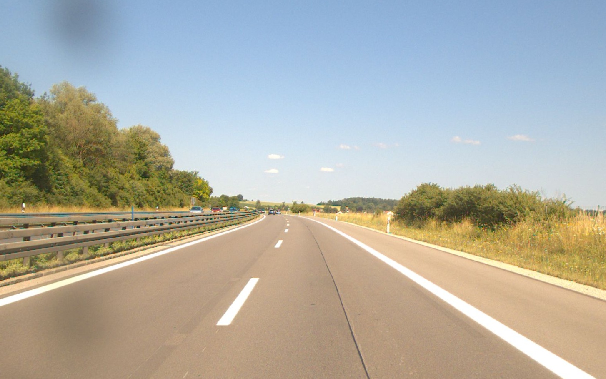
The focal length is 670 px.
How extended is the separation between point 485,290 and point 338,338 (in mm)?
5878

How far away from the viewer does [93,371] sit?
6208 millimetres

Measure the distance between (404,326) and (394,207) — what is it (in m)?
58.8

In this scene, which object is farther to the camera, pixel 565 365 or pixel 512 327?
pixel 512 327

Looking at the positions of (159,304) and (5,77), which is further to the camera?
(5,77)

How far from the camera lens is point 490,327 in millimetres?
8776

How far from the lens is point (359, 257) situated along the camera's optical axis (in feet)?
70.1

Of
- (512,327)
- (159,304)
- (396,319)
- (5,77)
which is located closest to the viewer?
(512,327)

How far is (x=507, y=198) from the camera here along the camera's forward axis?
32559mm

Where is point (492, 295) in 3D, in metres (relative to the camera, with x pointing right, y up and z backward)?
(3.42, -1.83, -12.02)

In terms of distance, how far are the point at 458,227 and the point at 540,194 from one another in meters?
7.24

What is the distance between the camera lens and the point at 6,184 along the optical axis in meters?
58.0

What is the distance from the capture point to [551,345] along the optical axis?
25.1 feet

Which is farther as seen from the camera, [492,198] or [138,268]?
[492,198]

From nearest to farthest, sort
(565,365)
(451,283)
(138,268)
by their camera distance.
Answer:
(565,365)
(451,283)
(138,268)

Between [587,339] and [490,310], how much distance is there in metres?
2.42

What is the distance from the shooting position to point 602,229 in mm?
20856

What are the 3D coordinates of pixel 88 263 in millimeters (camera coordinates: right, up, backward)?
(-5565, -1827, -17648)

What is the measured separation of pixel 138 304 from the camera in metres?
10.6

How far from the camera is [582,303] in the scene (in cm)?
1127

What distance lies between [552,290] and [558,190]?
18016mm

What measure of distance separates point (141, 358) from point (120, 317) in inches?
107

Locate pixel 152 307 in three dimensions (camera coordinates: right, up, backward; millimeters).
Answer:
(-2263, -1694, -10163)
